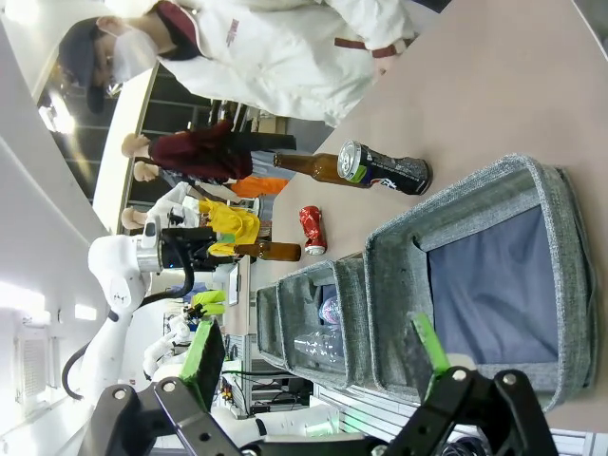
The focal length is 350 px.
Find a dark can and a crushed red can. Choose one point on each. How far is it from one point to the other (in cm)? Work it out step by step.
Dark can: pixel (362, 165), depth ≈ 44.8 cm
Crushed red can: pixel (315, 246), depth ≈ 82.5 cm
Offset in the image plane ≈ 12.8 cm
Depth offset = 82.5 - 44.8 = 37.7 cm
Distance = sqrt(offset in the image plane^2 + depth offset^2) = sqrt(12.8^2 + 37.7^2) = 39.8 cm
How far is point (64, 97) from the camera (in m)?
3.882
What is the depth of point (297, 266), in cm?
100.7
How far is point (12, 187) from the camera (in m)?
1.957
